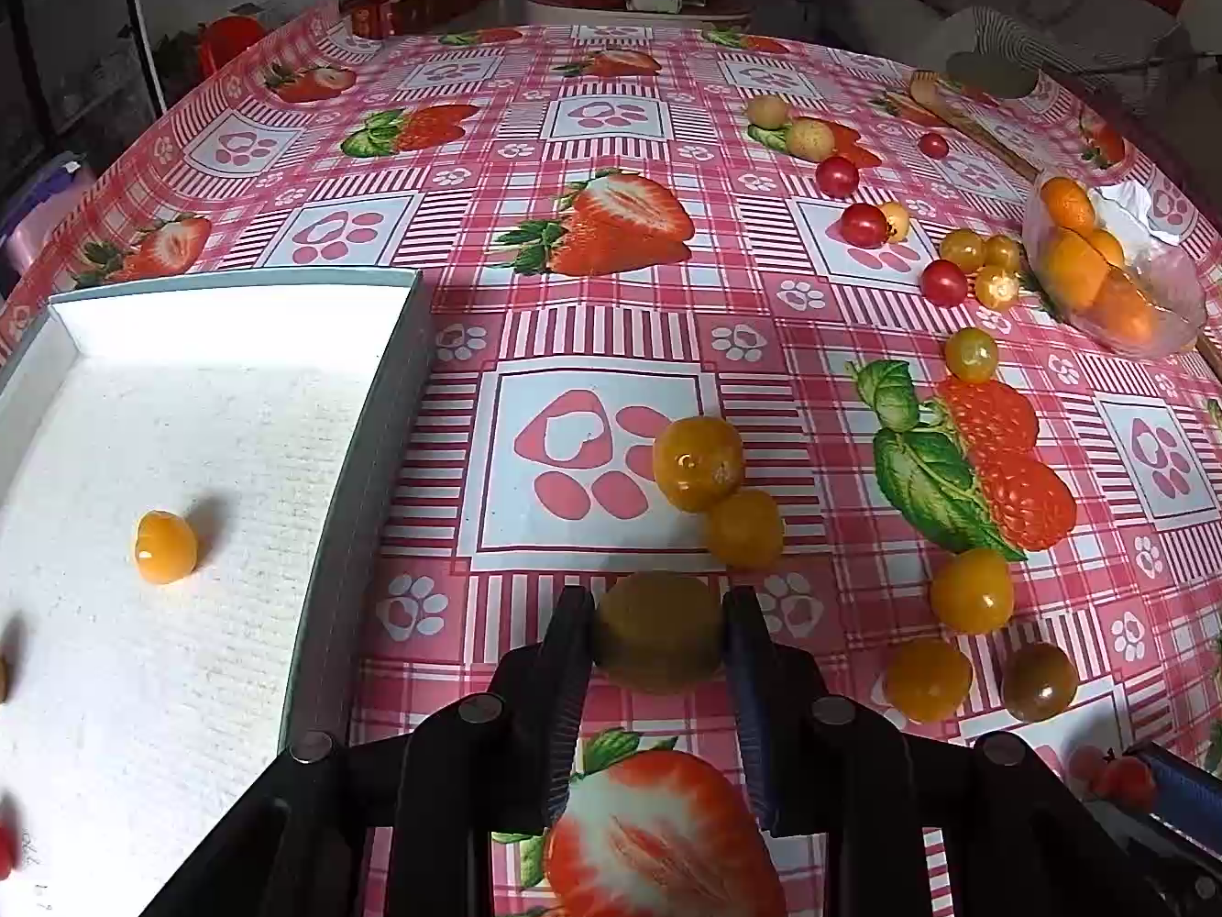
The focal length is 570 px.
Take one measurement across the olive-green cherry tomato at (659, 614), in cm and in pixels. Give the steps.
Actual span ≈ 2.5 cm
Edge pixels: (659, 571), (659, 693)
Span in pixels = 693 - 571 = 122 px
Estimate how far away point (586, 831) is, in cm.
10.5
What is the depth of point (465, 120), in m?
0.29
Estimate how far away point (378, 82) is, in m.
0.34
